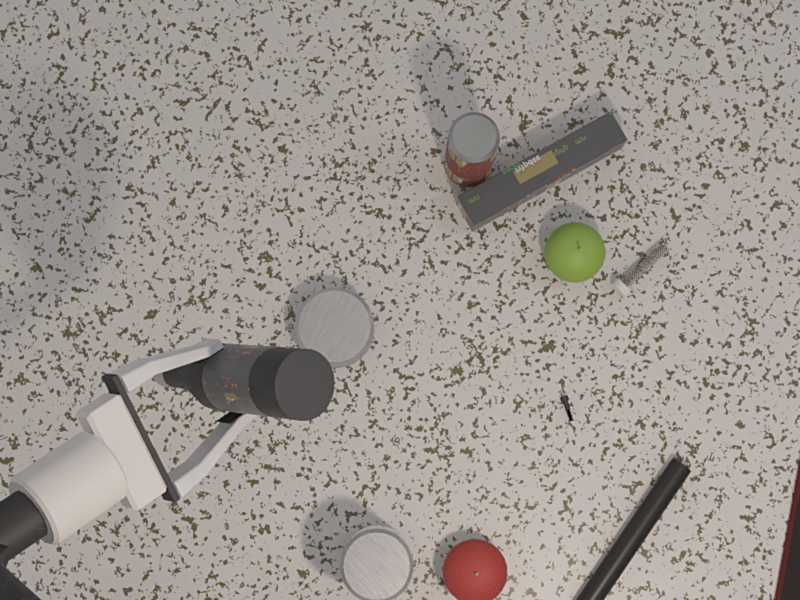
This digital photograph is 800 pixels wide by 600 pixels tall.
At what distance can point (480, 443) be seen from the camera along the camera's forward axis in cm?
160.1

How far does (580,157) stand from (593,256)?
111mm

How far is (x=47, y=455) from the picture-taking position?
1206 mm

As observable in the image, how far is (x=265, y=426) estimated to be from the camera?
160.3 centimetres

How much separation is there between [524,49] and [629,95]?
0.420 feet

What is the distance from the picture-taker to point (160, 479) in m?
1.255

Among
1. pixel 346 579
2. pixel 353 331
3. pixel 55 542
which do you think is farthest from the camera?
pixel 353 331

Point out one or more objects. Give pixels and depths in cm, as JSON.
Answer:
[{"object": "can", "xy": [376, 564], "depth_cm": 147.7}, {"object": "bolt", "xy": [639, 271], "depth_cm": 161.0}]

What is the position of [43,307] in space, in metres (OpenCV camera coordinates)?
(-0.390, 0.008, 1.617)

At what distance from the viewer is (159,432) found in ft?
5.253

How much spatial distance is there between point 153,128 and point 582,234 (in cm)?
48.8

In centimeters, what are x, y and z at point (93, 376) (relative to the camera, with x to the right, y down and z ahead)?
(-33.3, 8.3, 160.8)

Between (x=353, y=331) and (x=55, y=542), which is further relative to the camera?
(x=353, y=331)

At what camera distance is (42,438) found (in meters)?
1.600

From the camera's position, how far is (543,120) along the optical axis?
5.399 feet

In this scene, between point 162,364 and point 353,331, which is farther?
point 353,331

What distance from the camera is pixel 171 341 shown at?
1613mm

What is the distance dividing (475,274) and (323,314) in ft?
0.576
